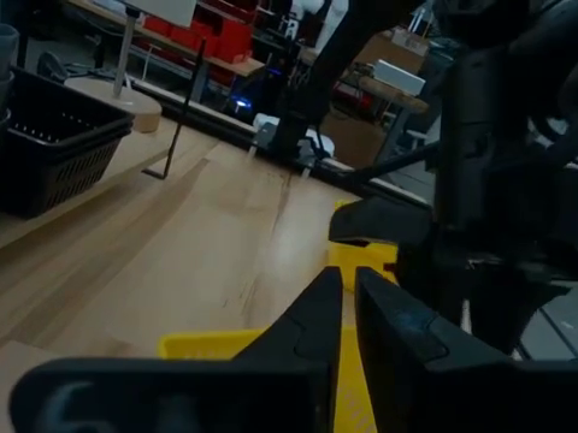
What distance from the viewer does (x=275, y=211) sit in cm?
56.8

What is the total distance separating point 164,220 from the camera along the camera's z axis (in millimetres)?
440

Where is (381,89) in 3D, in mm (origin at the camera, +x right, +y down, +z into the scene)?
(566, -776, 2348)

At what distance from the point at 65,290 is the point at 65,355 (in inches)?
2.46

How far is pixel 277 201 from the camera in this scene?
0.601 metres

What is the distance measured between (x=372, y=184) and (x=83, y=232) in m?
0.572

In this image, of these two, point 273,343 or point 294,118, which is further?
point 294,118

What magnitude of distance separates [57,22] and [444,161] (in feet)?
14.920

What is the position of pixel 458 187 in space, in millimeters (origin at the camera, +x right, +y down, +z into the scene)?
(95, -17, 211)

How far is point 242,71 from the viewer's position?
238.9 cm

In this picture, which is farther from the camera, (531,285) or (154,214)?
(154,214)

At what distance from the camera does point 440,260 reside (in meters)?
0.202

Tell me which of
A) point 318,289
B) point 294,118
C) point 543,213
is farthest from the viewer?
point 294,118

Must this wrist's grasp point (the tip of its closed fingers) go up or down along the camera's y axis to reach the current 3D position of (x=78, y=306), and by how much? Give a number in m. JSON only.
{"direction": "down", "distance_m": 0.046}

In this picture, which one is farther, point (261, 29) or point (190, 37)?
point (261, 29)

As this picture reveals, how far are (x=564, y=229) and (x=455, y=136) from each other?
77 mm

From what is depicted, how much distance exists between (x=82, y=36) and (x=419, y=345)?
4.454 meters

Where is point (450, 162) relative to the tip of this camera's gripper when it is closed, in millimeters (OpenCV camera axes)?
(76, -51, 112)

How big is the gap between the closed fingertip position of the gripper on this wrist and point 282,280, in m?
0.316

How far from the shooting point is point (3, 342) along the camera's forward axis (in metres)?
0.253

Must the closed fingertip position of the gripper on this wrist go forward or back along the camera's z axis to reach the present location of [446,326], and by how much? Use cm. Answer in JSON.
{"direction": "back", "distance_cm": 4.0}

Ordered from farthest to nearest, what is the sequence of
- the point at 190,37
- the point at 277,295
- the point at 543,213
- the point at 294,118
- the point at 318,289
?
the point at 190,37
the point at 294,118
the point at 277,295
the point at 543,213
the point at 318,289

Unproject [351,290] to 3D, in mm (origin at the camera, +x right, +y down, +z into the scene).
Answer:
(73, 86, 448)

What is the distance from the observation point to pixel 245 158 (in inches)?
28.39

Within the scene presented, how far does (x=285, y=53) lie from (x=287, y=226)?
2.901 m

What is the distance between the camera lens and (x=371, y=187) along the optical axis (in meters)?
0.800

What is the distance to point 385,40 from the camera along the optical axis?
2.569m
